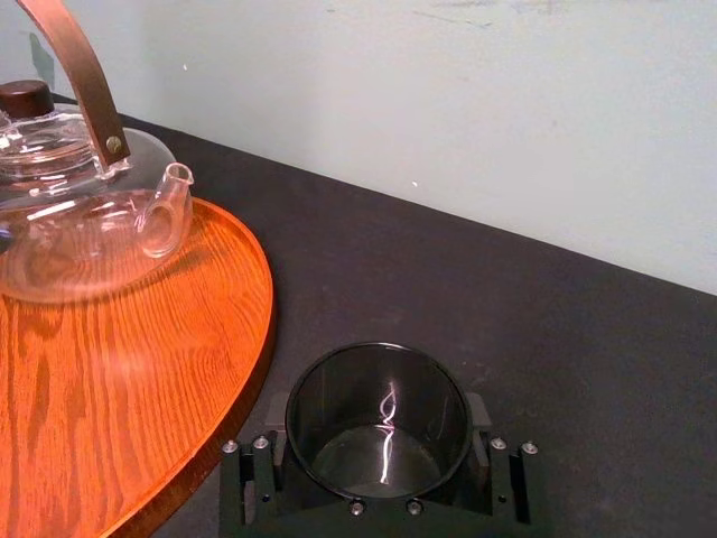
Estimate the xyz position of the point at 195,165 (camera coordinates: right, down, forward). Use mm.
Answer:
(-183, -122, 486)

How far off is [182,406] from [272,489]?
0.355ft

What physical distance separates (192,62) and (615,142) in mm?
434

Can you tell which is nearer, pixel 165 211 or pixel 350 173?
pixel 165 211

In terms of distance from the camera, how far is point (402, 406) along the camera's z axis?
0.195 m

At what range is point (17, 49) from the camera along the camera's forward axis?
70.3 cm

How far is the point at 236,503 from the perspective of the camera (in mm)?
138

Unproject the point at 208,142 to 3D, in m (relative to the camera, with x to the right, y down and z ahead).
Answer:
(-0.186, -0.163, 0.539)

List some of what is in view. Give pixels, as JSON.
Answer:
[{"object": "glass", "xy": [378, 418]}]

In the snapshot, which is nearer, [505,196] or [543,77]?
[543,77]

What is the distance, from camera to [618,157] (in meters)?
0.304

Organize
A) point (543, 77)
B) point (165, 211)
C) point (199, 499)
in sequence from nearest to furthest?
1. point (199, 499)
2. point (165, 211)
3. point (543, 77)

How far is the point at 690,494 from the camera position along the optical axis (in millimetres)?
196

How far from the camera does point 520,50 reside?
0.304 m

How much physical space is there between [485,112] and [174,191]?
0.234 metres

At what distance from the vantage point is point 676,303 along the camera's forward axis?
297 millimetres

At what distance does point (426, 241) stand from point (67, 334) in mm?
259

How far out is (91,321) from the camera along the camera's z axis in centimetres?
28.0
